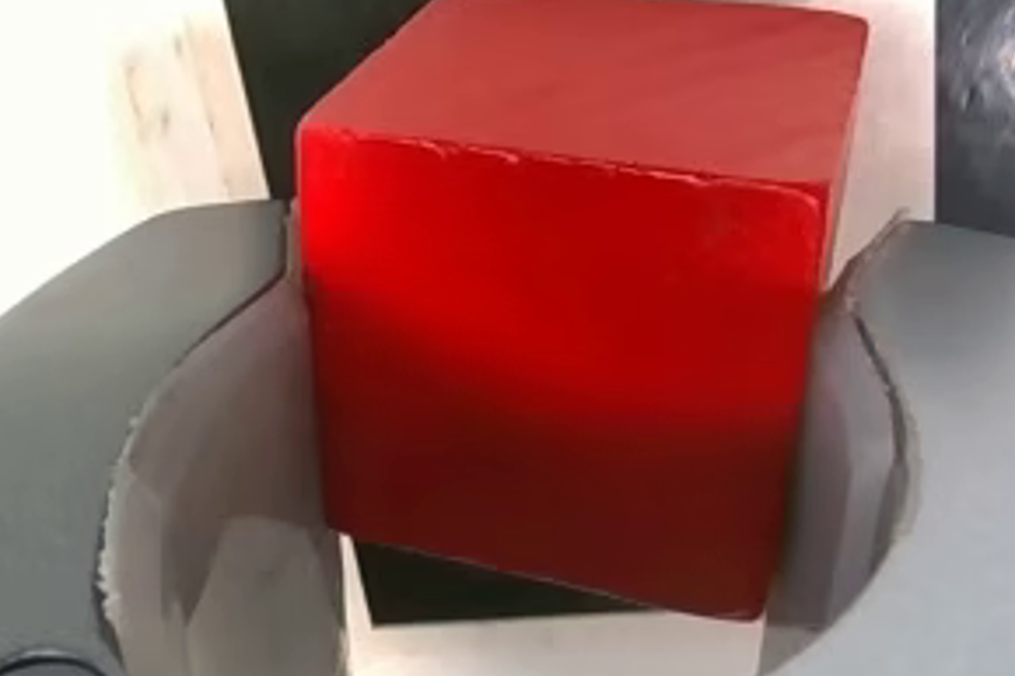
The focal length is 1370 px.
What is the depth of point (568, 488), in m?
0.11
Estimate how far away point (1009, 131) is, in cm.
15.7
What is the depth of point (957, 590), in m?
0.07
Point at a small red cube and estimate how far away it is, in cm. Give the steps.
Location: (575, 288)
Endpoints: (302, 238), (814, 319)
Size in pixels = sqrt((814 - 302)^2 + (319 - 238)^2) = 518 px
True size ≈ 4.0 cm
Distance = focal length * true size / size in pixels = 1370 * 4.0 / 518 = 10.6 cm
